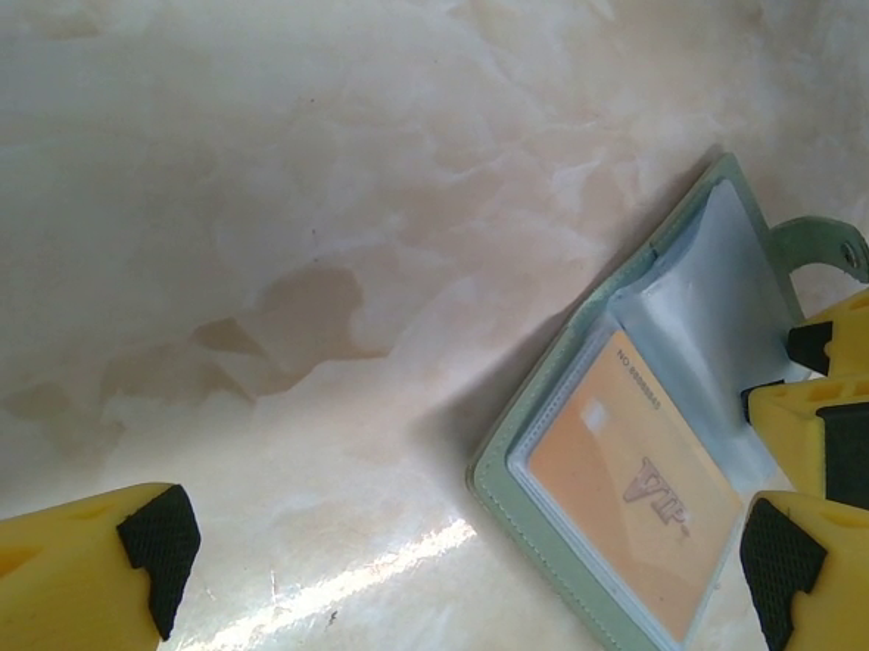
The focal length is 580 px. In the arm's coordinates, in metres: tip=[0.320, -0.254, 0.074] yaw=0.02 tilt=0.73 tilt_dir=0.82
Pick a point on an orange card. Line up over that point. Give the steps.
Orange card: pixel (620, 461)
Where the gripper would land: (339, 452)
Offset right in the picture ≈ 0.081 m
Offset up in the picture ≈ -0.009 m
Picture right, in the arm's axes = (cos(yaw), sin(yaw)) = (cos(0.02), sin(0.02)) = (1.000, 0.020)
Picture up, in the arm's axes = (-sin(yaw), cos(yaw)) = (-0.020, 1.000)
Move = offset right × picture right + offset up × picture up = 0.081 × (1.000, 0.020) + (-0.009) × (-0.020, 1.000) = (0.081, -0.007) m
Goal = tip + move = (0.320, -0.254) + (0.081, -0.007) = (0.401, -0.261) m
Distance to move = √(0.081² + (-0.007)²) = 0.081 m
Already lined up (within 0.02 m)? 0.081 ≥ 0.02, so no
